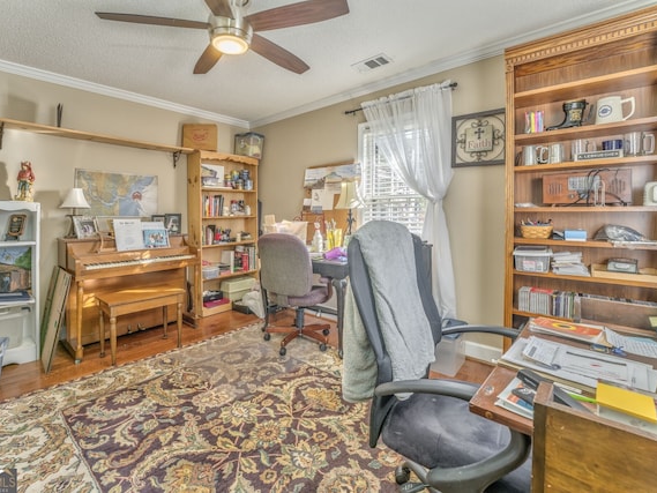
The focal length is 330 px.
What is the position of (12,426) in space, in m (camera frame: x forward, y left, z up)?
(1.73, 1.77, -1.01)

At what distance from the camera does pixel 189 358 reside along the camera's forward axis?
8.66ft

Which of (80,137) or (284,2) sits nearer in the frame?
(284,2)

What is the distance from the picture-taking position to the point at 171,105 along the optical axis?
3.65m

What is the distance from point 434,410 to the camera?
3.92ft

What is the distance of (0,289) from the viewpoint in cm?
256

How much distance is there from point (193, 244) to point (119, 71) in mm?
1806

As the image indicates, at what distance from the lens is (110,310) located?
97.9 inches

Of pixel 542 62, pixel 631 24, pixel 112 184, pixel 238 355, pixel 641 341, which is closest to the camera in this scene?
pixel 641 341

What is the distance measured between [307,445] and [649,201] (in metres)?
2.40

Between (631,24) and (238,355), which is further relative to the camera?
(238,355)

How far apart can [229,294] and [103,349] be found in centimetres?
151

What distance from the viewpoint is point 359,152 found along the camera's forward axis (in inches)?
133

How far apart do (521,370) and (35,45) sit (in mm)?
3602

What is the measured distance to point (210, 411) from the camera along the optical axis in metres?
1.94

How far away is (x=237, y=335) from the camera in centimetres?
316

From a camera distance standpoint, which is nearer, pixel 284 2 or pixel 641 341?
pixel 641 341

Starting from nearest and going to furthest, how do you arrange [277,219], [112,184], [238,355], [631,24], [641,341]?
1. [641,341]
2. [631,24]
3. [238,355]
4. [112,184]
5. [277,219]

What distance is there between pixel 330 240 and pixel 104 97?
271cm

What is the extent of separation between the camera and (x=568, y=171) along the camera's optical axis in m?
2.32

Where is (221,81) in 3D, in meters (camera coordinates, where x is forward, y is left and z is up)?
(3.06, 1.03, 1.58)

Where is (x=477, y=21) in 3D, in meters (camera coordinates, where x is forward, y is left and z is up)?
(2.22, -0.99, 1.50)

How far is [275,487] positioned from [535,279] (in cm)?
220
